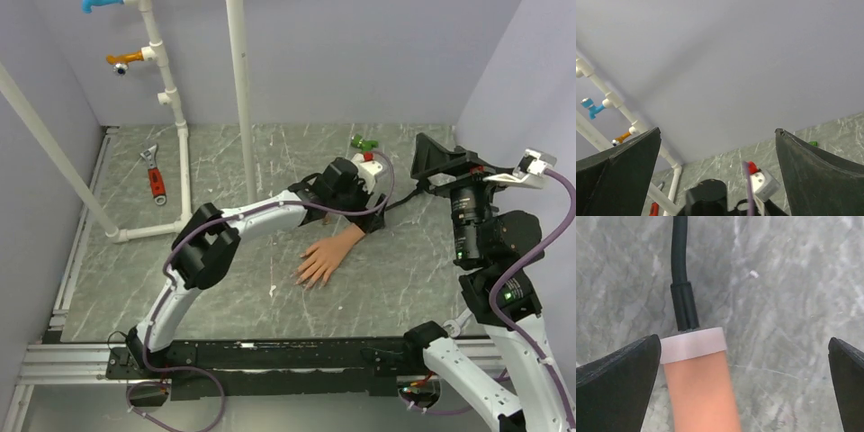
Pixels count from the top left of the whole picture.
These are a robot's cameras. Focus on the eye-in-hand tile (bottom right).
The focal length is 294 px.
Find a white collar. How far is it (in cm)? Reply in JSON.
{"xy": [693, 345], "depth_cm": 19.5}
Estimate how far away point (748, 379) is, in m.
0.251
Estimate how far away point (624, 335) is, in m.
0.227
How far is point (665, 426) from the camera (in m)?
0.226
